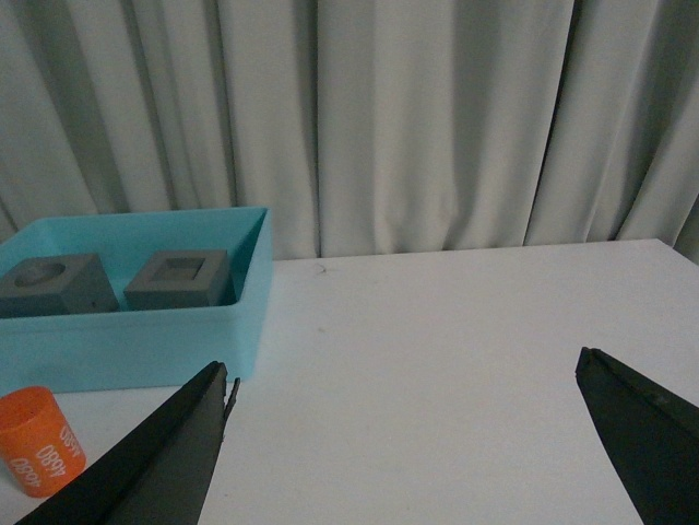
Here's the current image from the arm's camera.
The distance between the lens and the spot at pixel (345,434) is 40 centimeters.
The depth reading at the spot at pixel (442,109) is 58 centimeters.
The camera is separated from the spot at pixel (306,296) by 59 centimeters.
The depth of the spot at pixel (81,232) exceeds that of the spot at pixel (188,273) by 10 centimeters.
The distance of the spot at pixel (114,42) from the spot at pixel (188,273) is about 28 centimeters.
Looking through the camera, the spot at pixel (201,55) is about 51 centimeters away.
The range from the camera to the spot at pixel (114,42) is 50 centimeters.
